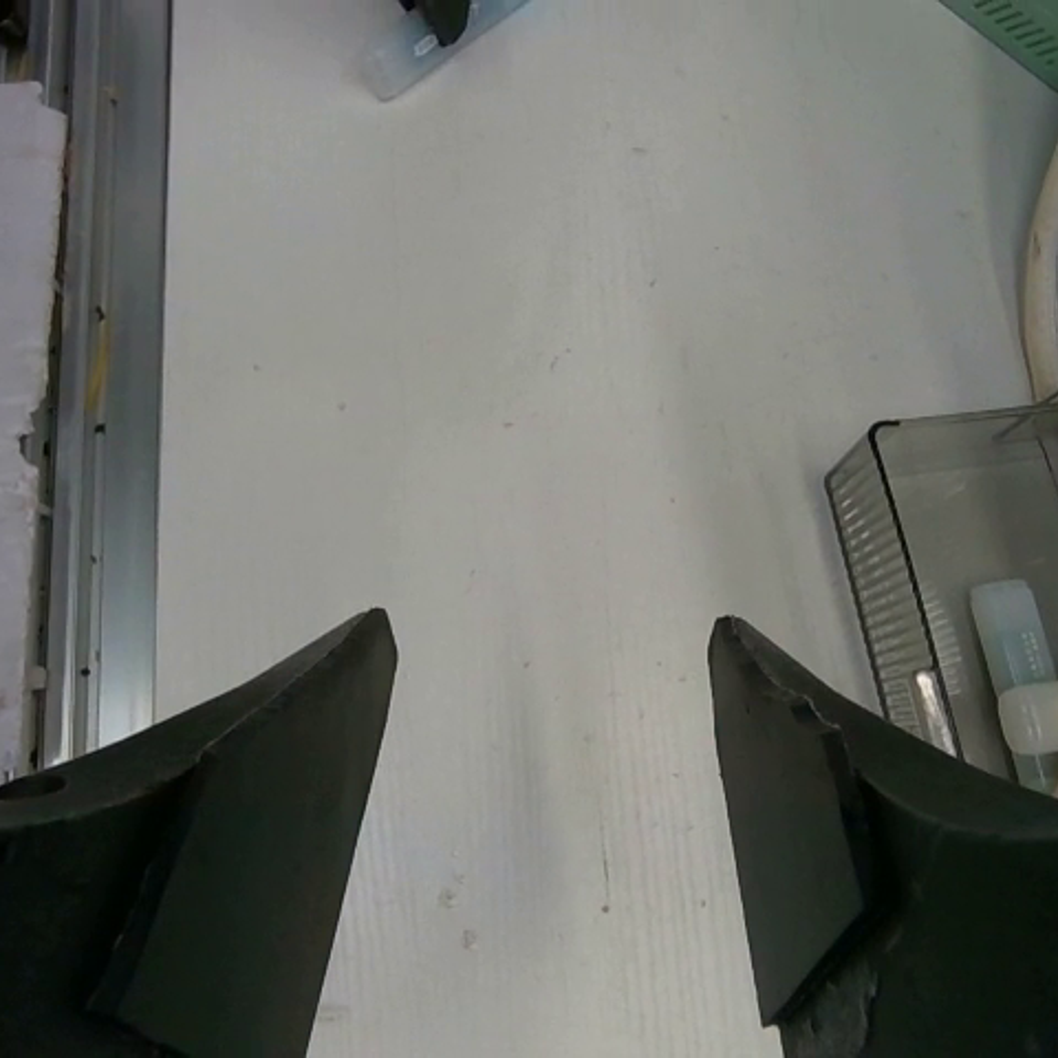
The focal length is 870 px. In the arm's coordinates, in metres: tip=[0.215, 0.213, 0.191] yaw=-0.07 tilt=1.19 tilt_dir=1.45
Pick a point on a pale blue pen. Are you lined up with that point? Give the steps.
Pale blue pen: at (1017, 640)
Going straight down, the gripper lands at: (514, 727)
Error right in the picture ≈ 0.193 m
Error up in the picture ≈ 0.035 m
Picture right, in the arm's axes = (cos(yaw), sin(yaw)) = (cos(-0.07), sin(-0.07)) = (0.998, -0.070)
Picture up, in the arm's axes = (-sin(yaw), cos(yaw)) = (0.070, 0.998)
Move = error right × picture right + error up × picture up = 0.193 × (0.998, -0.070) + 0.035 × (0.070, 0.998) = (0.195, 0.021) m
Target = tip + move = (0.215, 0.213) + (0.195, 0.021) = (0.410, 0.234) m
Length of the move = √(0.195² + 0.021²) = 0.196 m
Lined up (within 0.02 m)? 0.196 ≥ 0.02, so no
